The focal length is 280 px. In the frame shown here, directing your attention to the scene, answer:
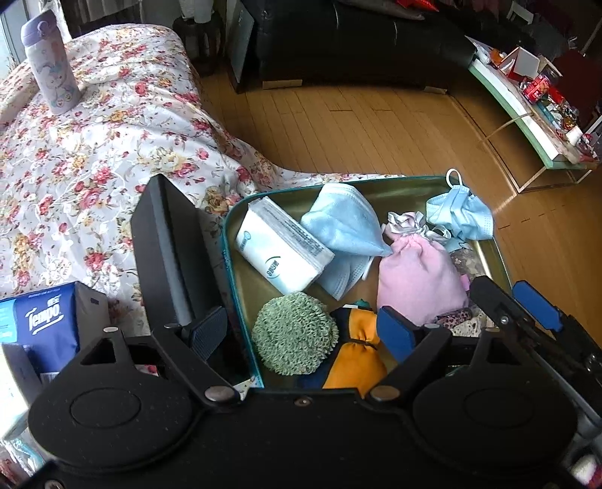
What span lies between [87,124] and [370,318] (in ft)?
1.321

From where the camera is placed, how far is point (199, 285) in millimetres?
180

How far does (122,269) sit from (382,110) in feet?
3.387

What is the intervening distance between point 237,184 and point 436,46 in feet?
3.533

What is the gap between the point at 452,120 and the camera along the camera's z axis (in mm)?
1041

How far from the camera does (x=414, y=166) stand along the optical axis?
858 mm

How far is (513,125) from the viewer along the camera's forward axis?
3.752 feet

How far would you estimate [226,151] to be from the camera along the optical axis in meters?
0.340

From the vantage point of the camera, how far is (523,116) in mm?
741

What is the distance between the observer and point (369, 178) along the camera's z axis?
0.272 metres

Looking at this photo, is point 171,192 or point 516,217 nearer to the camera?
point 171,192

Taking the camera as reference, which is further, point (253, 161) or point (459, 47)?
point (459, 47)

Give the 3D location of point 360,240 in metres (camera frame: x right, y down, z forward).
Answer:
(0.047, -0.004, 0.230)

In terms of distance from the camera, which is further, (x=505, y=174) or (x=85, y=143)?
(x=505, y=174)

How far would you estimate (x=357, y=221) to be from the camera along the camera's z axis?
230 mm

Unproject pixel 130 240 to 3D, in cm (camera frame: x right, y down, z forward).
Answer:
(-16.0, -0.4, 22.4)

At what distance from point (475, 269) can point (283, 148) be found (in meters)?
0.673
